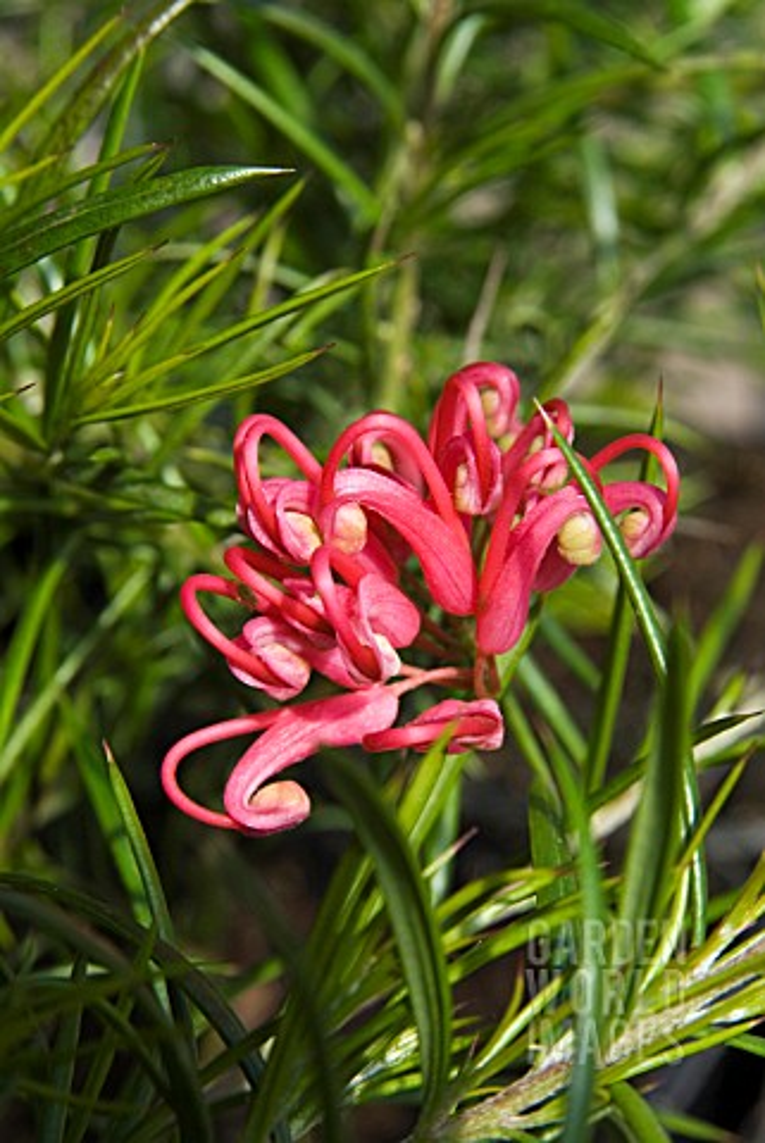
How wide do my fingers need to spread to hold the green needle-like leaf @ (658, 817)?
~0.003 m
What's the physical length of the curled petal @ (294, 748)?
~0.015 m
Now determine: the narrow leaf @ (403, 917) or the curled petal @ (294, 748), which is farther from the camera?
the curled petal
